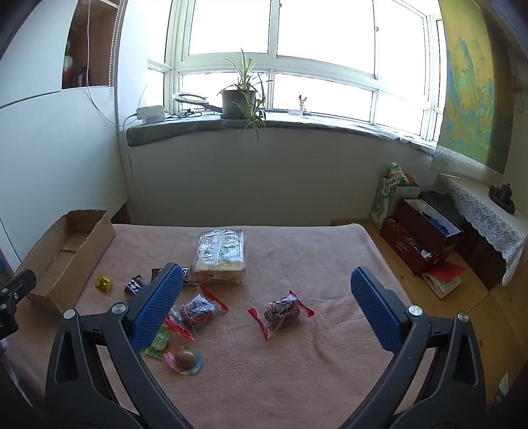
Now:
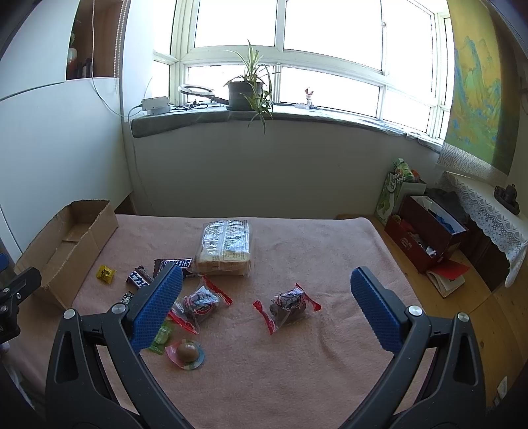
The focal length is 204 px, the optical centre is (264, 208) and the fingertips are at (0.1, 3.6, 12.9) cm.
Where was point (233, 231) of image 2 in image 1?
[227, 241]
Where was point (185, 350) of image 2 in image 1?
[183, 356]
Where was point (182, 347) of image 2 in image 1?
[180, 353]
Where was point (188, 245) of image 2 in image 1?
[184, 254]
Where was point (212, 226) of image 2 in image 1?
[207, 236]
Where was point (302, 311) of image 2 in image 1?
[296, 317]
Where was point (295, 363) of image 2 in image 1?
[290, 367]
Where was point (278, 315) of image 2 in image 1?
[273, 321]
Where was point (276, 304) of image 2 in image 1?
[270, 311]
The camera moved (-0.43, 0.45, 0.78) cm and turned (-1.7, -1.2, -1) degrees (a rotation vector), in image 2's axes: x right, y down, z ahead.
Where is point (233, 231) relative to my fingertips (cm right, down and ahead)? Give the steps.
Same point in image 1: (227, 241)
Lens distortion: small
Without the rotation = (227, 241) rotated by (1.7, 1.2, 1) degrees = (231, 234)
Shift in y = 234 − 231 = 3 px, too small to triangulate
Estimated depth ≈ 33.1 cm
Right of the camera ≈ -5.2 cm
Down from the camera ≈ 3.8 cm
Offset = (right, down, depth) − fingertips = (-5.2, 3.8, 33.1) − (0.1, 3.6, 12.9) = (-5.3, 0.2, 20.2) cm
Between the fingers? no
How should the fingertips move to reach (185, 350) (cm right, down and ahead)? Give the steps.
Same point in image 1: (183, 356)
Lens distortion: too large to triangulate
Estimated depth ≈ 17.7 cm
Right of the camera ≈ -9.0 cm
Down from the camera ≈ 16.2 cm
Offset = (right, down, depth) − fingertips = (-9.0, 16.2, 17.7) − (0.1, 3.6, 12.9) = (-9.1, 12.6, 4.8) cm
Between the fingers? no
